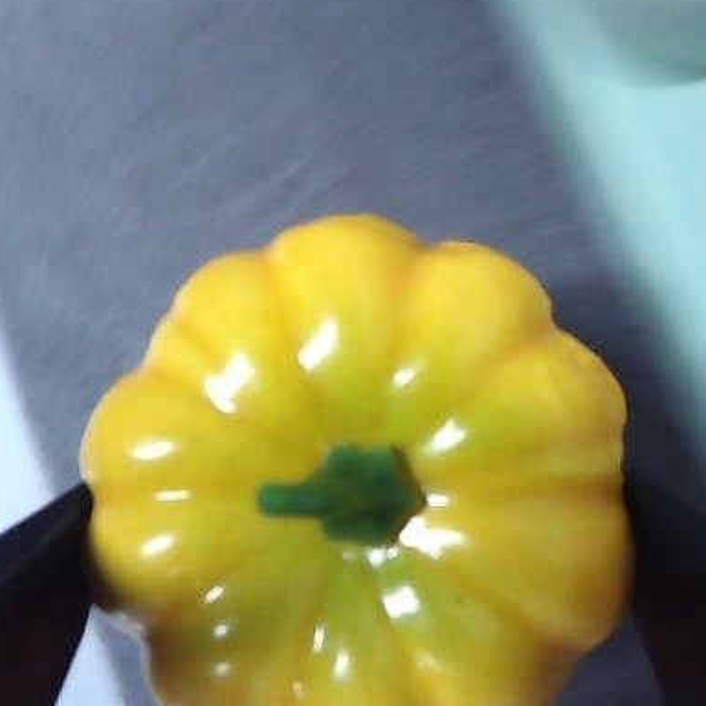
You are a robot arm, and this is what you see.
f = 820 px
sideways + vertical offset from gripper axis to the pumpkin
Report lengths in meters. Just the number. Count right and down as positive. -0.001, -0.018
